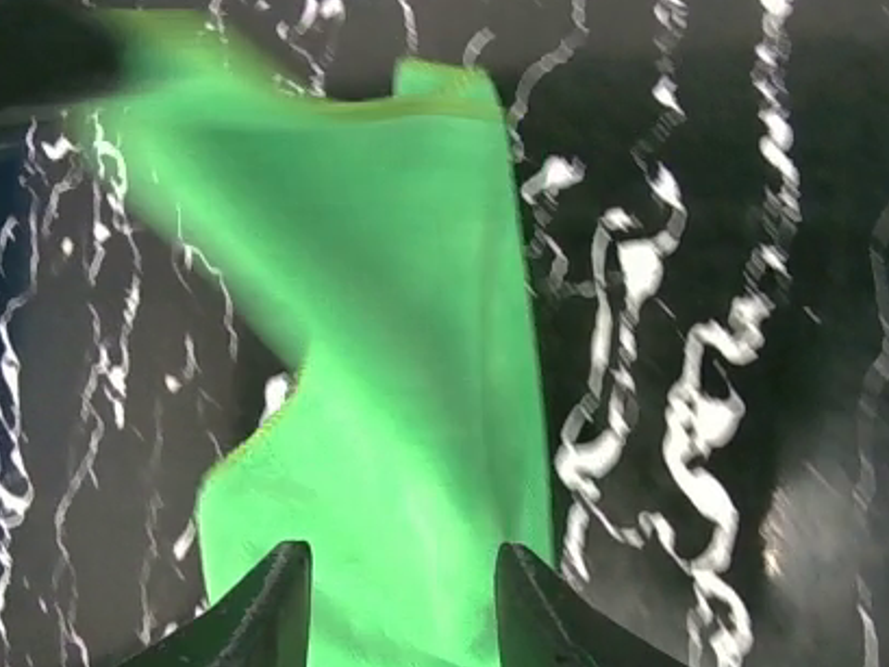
Does the TCP fall short of the green fabric at (x=224, y=150) after 3 in along its heading? (Y/N) Y
gripper has to go left to reach the green fabric at (x=224, y=150)? (Y/N) Y
